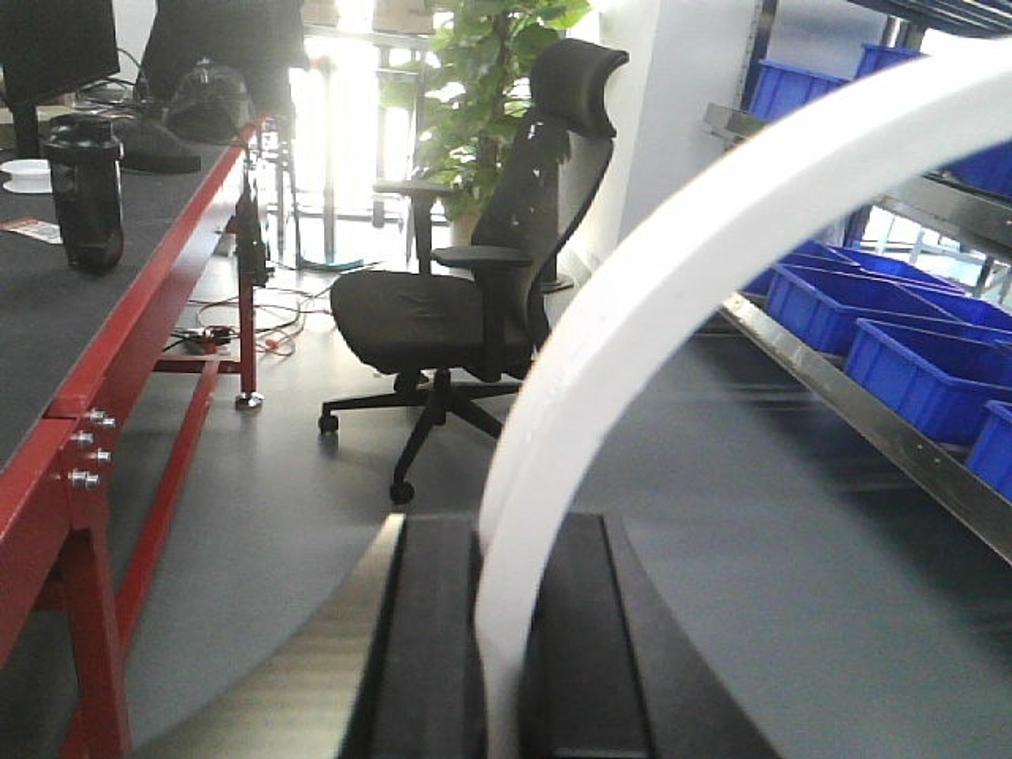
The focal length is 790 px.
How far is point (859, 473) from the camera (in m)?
2.356
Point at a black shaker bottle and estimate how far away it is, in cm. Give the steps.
Location: (83, 151)
Endpoints: (83, 114), (83, 269)
Size in the image = 269 - 114 = 155 px
Actual size: about 19.0 cm
Depth = focal length * actual size / size in the image = 790 * 19.0 / 155 = 96.8 cm
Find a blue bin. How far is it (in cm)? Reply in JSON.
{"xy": [936, 378], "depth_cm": 158.4}
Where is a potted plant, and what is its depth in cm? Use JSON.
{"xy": [490, 40], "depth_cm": 310.2}
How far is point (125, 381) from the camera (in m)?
0.919
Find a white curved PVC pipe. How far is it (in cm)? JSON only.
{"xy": [925, 111], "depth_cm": 7.2}
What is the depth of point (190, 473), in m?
1.964
